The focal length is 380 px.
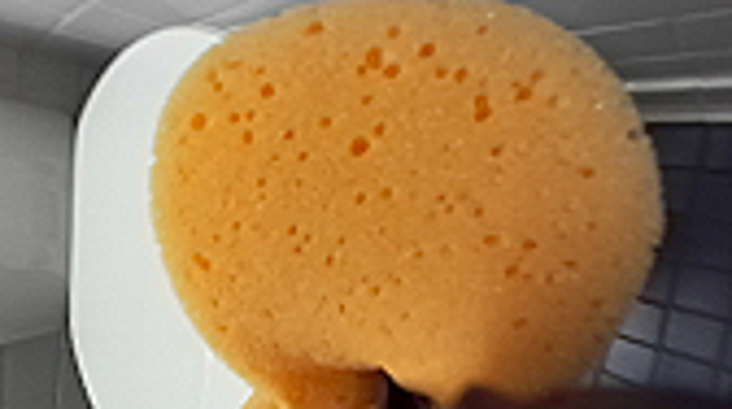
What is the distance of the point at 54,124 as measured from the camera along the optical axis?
0.524m

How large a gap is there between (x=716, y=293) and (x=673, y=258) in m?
0.051

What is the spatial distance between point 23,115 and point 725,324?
0.890 m

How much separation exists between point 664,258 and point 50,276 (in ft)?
2.585

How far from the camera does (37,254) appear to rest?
1.640 ft

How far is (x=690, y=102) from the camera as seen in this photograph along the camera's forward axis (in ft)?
1.396

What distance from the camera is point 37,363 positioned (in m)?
0.683

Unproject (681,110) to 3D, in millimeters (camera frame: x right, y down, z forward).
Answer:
(374, -111, 433)

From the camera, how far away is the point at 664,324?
0.445 metres

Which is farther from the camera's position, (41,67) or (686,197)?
(41,67)

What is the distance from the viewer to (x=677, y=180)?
0.442 m

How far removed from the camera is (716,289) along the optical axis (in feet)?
1.367

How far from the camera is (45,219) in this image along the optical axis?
0.500 m

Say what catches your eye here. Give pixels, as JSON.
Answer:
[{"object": "lid", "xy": [106, 219]}, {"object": "sponge", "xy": [403, 206]}]

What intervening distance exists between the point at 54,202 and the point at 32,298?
5.30 inches

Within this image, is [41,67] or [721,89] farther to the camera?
[41,67]

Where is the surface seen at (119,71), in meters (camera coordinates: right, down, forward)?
(-0.226, -0.131, 0.362)
